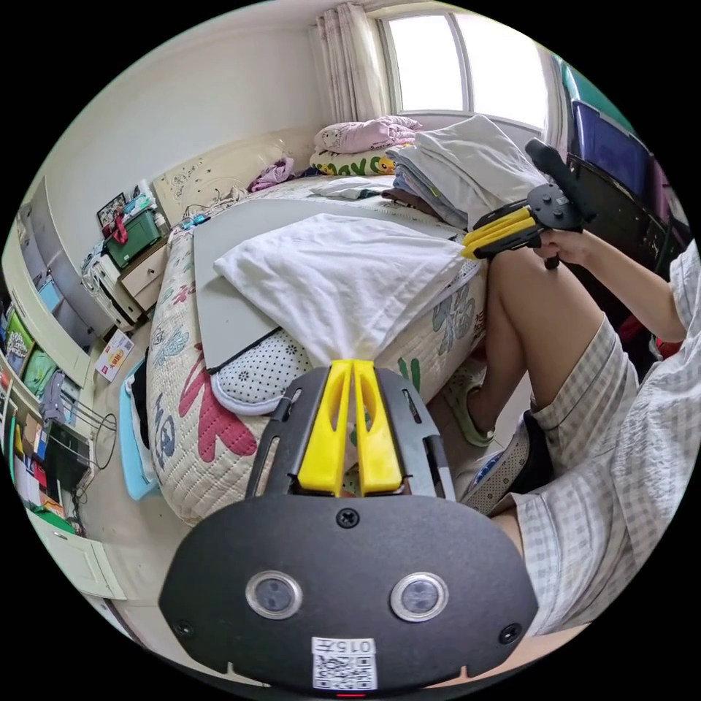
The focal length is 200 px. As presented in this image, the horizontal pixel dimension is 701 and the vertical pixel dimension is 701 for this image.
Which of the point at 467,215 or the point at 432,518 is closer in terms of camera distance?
the point at 432,518

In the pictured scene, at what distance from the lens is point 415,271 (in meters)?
0.263

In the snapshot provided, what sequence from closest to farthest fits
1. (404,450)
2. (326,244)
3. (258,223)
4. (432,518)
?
(432,518) → (404,450) → (326,244) → (258,223)

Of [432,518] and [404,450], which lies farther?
[404,450]

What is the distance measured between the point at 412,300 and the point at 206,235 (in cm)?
104.4

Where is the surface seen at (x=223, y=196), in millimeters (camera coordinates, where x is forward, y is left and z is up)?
(1325, 1206, 1493)

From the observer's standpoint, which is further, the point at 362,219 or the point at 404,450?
the point at 362,219

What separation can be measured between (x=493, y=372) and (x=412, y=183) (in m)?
0.620

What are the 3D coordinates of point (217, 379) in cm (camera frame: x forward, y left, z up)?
(20.5, 15.7, -2.6)

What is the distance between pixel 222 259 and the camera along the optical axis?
342 millimetres

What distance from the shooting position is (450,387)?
0.702m

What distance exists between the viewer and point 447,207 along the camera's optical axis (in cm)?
42.5

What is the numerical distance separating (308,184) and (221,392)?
65.51 inches

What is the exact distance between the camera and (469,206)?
362mm

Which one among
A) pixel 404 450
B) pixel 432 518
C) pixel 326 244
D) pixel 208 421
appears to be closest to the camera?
pixel 432 518

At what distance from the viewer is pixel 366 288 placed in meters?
0.243

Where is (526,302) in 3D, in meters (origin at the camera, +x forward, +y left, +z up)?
(0.305, -0.339, 0.105)

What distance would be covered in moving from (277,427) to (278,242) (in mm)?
386

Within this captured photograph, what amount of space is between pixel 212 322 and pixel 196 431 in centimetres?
17.0

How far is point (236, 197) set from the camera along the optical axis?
4.486 feet

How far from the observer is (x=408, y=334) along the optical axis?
28.9 cm

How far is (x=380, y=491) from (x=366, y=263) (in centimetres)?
27.2

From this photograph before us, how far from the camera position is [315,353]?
0.213 m
